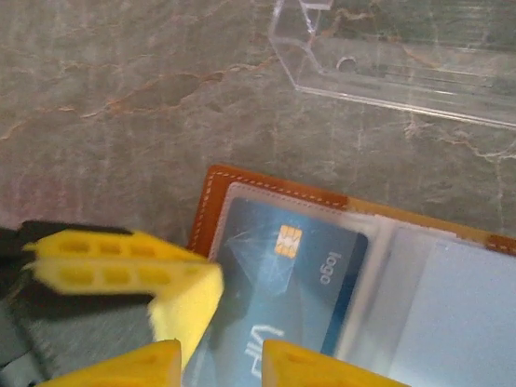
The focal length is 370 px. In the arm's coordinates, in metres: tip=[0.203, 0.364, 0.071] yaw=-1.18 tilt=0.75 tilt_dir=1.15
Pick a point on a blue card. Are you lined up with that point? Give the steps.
Blue card: pixel (291, 264)
Going straight down, the gripper lands at: (294, 323)
Offset right in the picture ≈ -0.001 m
Offset up in the picture ≈ 0.021 m
Picture right, in the arm's axes = (cos(yaw), sin(yaw)) = (cos(-1.18), sin(-1.18)) = (0.381, -0.925)
Picture up, in the arm's axes = (-sin(yaw), cos(yaw)) = (0.925, 0.381)
Move = offset right · picture right + offset up · picture up = -0.001 · (0.381, -0.925) + 0.021 · (0.925, 0.381) = (0.019, 0.009) m
Target = tip + move = (0.203, 0.364) + (0.019, 0.009) = (0.222, 0.373) m
Distance to move = √(0.019² + 0.009²) = 0.021 m
Lined up (within 0.02 m)? 0.021 ≥ 0.02, so no
